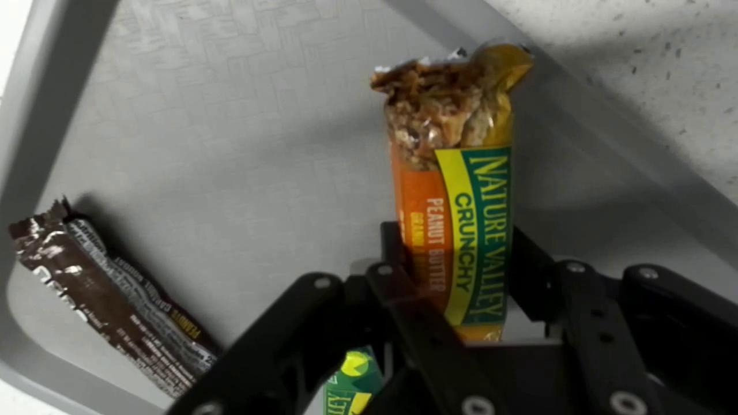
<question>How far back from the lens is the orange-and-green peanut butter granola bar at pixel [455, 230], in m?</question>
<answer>Its depth is about 0.138 m.</answer>
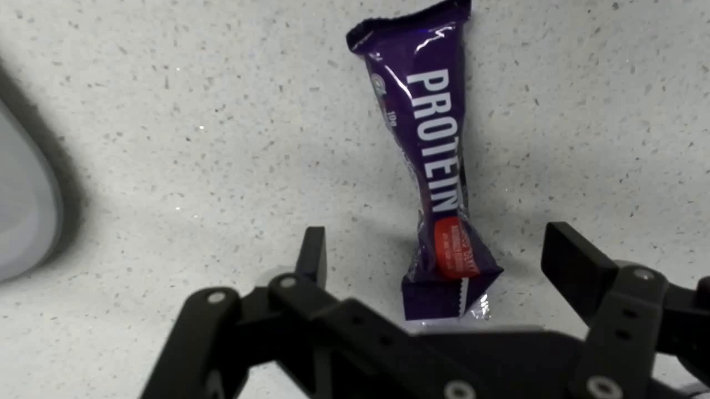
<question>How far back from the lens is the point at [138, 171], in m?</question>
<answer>Its depth is about 0.199 m.</answer>
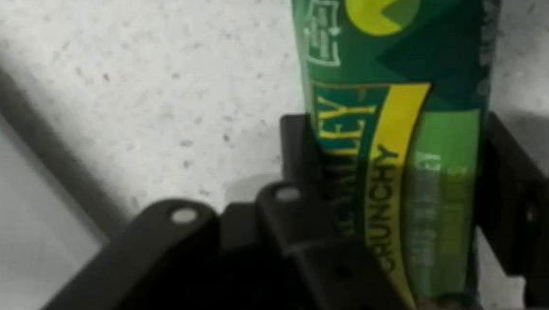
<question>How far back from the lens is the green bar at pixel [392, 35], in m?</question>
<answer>Its depth is about 0.137 m.</answer>
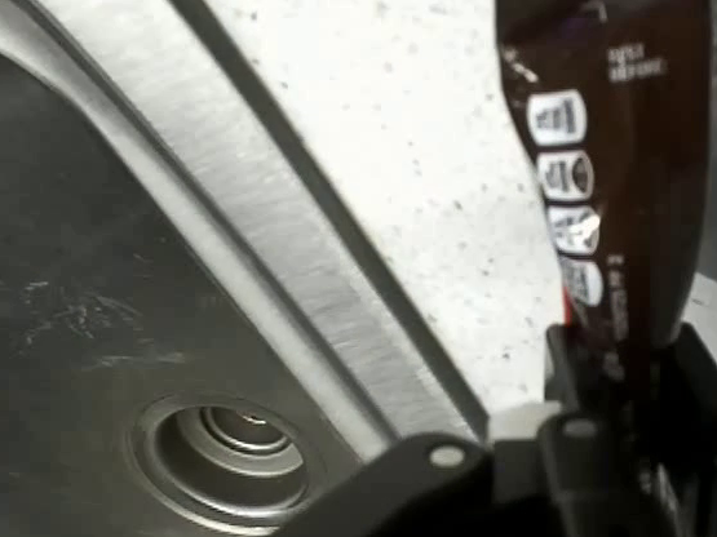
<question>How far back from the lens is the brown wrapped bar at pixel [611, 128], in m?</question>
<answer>Its depth is about 0.123 m.</answer>
